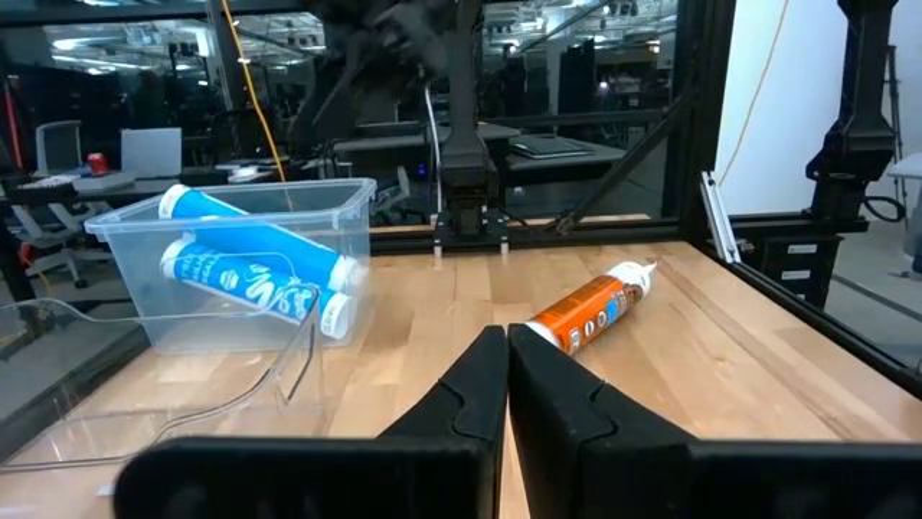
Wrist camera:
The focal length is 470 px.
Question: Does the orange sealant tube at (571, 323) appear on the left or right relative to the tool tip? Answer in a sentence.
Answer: The lateral correction needed for the orange sealant tube at (571, 323) is to the right.

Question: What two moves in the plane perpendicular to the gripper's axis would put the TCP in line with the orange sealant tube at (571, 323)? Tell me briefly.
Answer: The gripper should go 8.9 cm right and 14.8 cm down.

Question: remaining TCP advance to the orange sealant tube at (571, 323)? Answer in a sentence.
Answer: Ignoring sideways offset, the orange sealant tube at (571, 323) is ahead of the fingertips along the tool axis by 30.0 cm.

